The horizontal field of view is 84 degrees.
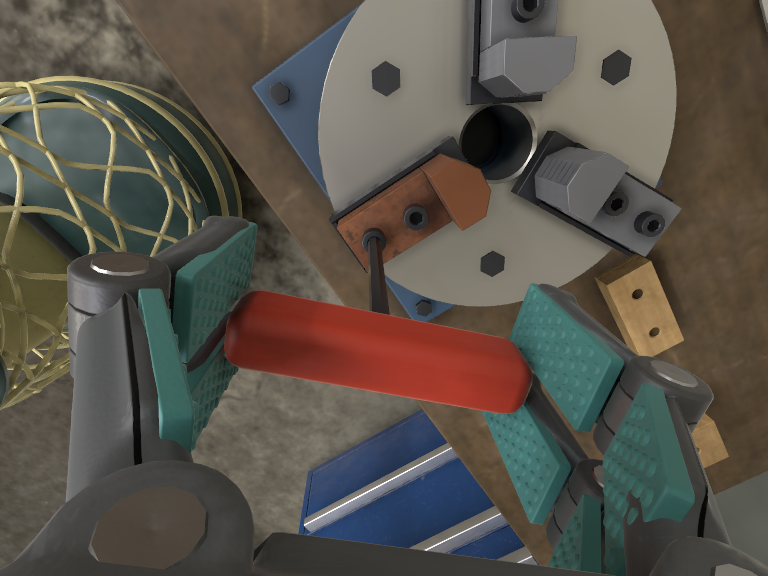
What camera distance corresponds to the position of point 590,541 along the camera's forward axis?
8.4 centimetres

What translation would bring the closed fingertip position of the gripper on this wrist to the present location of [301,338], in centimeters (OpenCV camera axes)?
(-2.0, -0.4, -2.0)

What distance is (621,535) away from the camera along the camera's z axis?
0.063m

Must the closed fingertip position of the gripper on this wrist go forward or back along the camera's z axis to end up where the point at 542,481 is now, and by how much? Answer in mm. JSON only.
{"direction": "back", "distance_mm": 21}

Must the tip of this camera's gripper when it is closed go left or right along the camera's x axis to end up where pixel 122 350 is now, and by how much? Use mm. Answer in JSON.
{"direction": "left", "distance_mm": 35}

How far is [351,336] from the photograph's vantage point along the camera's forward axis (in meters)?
0.111

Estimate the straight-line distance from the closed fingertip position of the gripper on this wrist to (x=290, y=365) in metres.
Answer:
0.029

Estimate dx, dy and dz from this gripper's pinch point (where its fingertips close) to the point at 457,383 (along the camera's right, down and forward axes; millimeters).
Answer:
(20, 9, -14)

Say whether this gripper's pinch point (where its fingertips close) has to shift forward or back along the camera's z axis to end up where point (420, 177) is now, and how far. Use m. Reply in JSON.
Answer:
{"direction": "forward", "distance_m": 0.101}

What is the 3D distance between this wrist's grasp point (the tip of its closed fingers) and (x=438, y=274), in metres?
0.162

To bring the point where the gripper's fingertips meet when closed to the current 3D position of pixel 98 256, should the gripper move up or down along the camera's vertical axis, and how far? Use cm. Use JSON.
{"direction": "up", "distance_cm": 2.2}

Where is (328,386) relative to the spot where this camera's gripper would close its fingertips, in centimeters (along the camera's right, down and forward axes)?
(-17.4, 29.4, 122.6)

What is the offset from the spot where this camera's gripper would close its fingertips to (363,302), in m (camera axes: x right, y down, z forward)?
(-0.017, -0.004, 0.253)

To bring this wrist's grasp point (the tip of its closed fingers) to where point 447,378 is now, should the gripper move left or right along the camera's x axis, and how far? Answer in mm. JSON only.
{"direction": "right", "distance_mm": 18}

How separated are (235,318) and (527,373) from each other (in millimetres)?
78

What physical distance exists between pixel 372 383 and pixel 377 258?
89 mm

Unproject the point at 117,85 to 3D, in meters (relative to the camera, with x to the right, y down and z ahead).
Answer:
(-0.549, -0.417, 0.885)

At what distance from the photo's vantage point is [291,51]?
307 millimetres

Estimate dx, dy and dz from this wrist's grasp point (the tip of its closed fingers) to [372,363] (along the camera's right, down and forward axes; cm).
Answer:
(-0.2, 0.3, -1.7)
